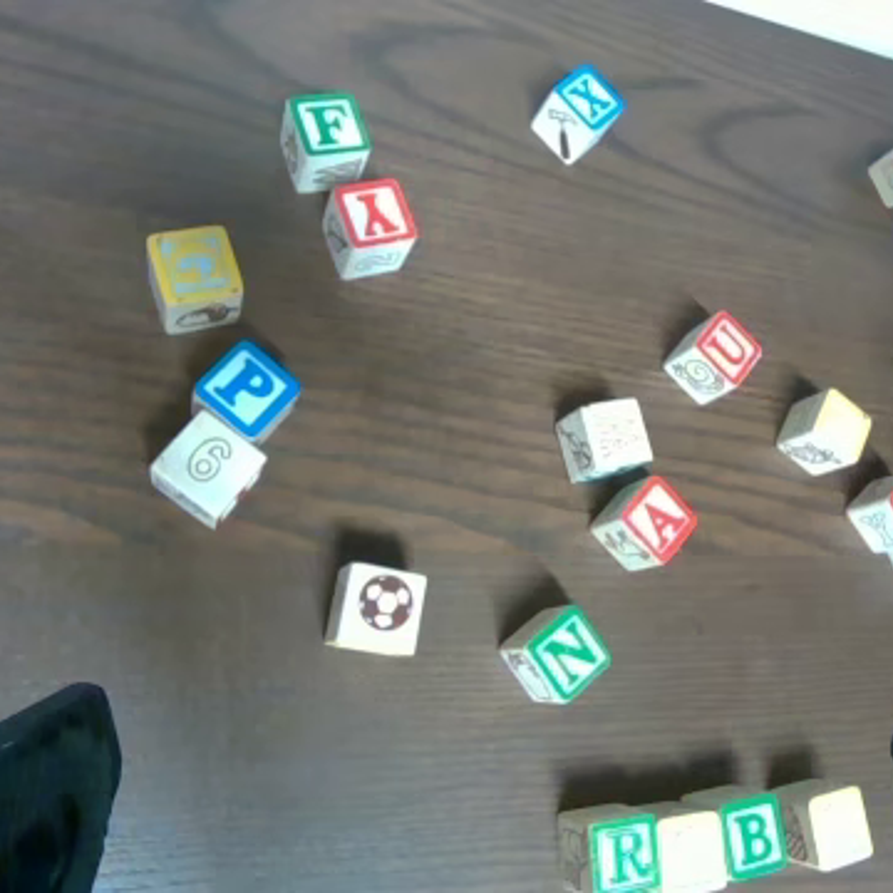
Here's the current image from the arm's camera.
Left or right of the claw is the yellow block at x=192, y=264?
For the yellow block at x=192, y=264, it's left.
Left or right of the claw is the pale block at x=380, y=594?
For the pale block at x=380, y=594, it's left.
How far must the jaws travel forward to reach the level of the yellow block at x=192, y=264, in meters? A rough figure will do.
Estimated 0.24 m.
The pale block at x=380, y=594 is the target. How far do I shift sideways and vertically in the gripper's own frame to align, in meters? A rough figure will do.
Shift 0.04 m left and 0.11 m down.
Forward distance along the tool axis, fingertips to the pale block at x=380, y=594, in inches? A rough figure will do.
Still 7 in.
